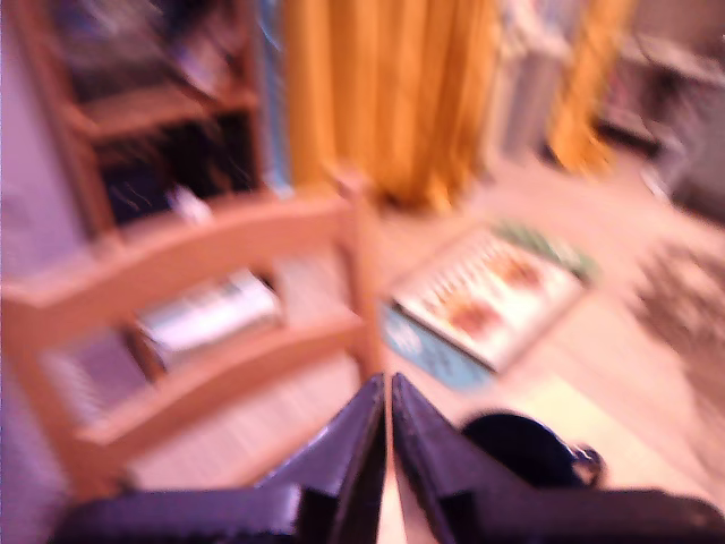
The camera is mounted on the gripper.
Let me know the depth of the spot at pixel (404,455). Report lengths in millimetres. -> 96 millimetres
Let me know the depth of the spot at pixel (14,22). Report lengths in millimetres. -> 929 millimetres
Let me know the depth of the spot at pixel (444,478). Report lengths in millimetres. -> 78 millimetres
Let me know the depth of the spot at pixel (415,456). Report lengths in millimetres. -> 87 millimetres
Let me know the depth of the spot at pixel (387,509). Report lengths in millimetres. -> 371 millimetres
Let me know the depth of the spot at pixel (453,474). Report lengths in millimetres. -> 80 millimetres
